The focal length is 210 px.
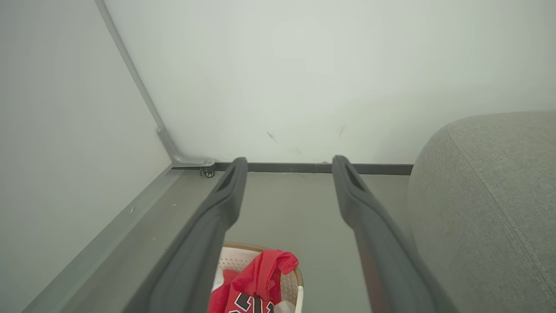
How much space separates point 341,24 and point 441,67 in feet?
0.938

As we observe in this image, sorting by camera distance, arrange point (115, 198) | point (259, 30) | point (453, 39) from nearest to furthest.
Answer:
point (453, 39) < point (259, 30) < point (115, 198)

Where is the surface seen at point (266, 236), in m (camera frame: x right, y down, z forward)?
(-0.041, 0.205, 0.700)

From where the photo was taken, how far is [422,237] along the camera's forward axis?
15.02 inches

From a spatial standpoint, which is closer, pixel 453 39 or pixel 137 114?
pixel 453 39

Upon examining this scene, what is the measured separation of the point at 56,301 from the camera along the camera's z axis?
23.01 inches

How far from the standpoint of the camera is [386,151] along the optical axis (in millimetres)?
742

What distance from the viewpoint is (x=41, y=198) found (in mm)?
570

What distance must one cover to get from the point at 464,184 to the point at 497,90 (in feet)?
1.535

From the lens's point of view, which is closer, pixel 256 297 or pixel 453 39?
pixel 256 297

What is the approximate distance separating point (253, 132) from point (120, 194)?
546 mm

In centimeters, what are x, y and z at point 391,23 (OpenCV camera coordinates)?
(28.3, -37.7, 52.7)

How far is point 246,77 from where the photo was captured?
2.343 feet

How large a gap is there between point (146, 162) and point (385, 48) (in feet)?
3.079

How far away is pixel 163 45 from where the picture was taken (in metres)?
0.722

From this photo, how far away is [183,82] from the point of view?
0.786 meters

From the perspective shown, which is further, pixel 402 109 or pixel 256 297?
pixel 402 109

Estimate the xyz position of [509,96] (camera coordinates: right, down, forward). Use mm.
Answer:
(619, -208, 546)

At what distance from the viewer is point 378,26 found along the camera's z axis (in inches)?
21.22

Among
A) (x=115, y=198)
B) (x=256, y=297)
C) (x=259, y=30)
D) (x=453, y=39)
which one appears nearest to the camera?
(x=256, y=297)

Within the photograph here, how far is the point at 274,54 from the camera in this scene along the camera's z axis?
2.122ft

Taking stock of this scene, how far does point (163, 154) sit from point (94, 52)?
0.435 metres

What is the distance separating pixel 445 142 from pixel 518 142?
0.098 metres
